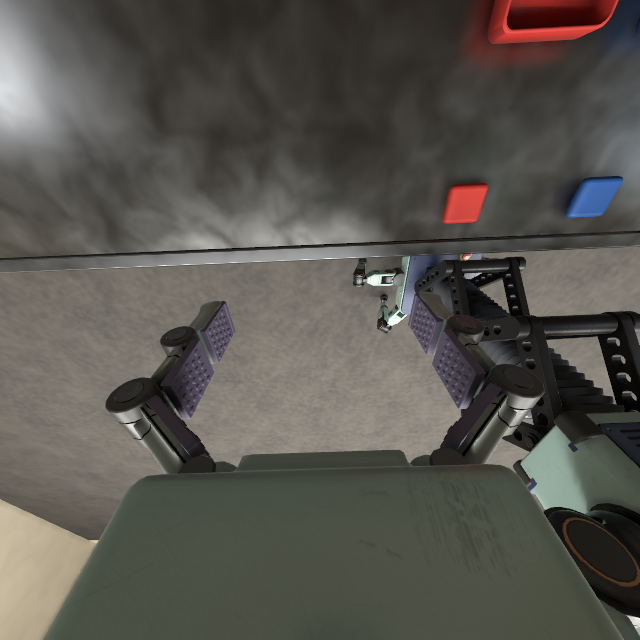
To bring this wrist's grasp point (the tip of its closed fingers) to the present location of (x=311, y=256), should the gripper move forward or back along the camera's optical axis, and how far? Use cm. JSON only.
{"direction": "forward", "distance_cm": 23.1}

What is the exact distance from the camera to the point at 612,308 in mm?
1513

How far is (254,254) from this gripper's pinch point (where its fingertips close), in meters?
0.269

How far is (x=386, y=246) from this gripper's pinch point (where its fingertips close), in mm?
268

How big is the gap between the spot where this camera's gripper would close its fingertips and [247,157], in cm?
27.6

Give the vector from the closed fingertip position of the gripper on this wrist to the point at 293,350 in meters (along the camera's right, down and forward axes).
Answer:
(-0.192, 0.225, 1.560)

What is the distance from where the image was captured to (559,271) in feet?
4.471

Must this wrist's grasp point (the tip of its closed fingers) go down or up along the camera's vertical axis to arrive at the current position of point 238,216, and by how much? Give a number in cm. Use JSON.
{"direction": "up", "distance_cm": 14.6}

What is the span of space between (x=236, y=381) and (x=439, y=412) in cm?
181.9

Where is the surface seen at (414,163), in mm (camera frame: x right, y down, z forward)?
(123, -204, 306)

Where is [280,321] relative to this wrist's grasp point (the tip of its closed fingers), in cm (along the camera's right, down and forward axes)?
(-26.1, 1.5, 141.1)

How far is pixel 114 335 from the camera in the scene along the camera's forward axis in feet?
5.275

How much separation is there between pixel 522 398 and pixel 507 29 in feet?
1.150

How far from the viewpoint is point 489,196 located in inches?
12.94

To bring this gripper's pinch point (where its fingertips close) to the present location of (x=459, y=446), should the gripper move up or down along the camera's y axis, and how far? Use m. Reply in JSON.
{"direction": "down", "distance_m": 0.040}

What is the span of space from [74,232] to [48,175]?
0.241 ft

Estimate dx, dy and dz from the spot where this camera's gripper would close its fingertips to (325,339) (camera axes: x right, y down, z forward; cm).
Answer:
(3.8, 14.1, 150.3)

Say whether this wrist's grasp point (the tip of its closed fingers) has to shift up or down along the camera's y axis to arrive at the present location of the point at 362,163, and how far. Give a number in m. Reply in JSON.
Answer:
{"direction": "up", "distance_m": 0.199}

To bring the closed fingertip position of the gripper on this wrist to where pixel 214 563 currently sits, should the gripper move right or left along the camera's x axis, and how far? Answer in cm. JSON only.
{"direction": "left", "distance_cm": 1.6}

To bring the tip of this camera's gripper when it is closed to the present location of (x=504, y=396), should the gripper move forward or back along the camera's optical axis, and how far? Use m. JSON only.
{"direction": "back", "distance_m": 0.065}
